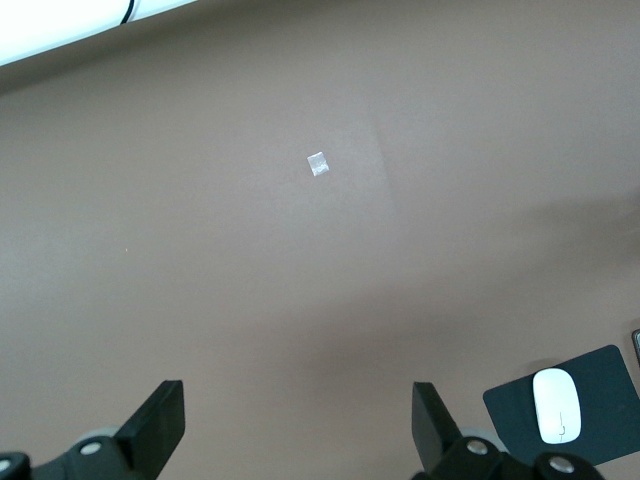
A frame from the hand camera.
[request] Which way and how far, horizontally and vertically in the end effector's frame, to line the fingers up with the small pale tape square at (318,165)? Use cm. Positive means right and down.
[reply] 0.3, -14.2
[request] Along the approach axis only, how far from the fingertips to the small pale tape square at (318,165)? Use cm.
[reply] 42.3
